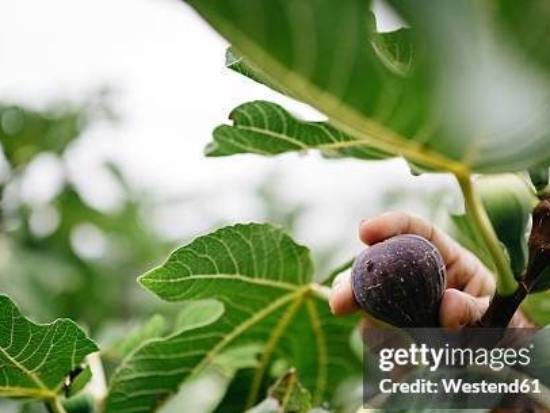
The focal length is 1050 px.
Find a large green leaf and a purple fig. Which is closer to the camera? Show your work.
Large green leaf: pixel (245, 317), depth: about 56.9 cm
Purple fig: pixel (401, 280), depth: about 45.8 cm
Compare the depths: 45.8 < 56.9
Closer to the camera: purple fig
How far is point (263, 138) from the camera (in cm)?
48.6
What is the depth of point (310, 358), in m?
0.615
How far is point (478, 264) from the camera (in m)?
0.592
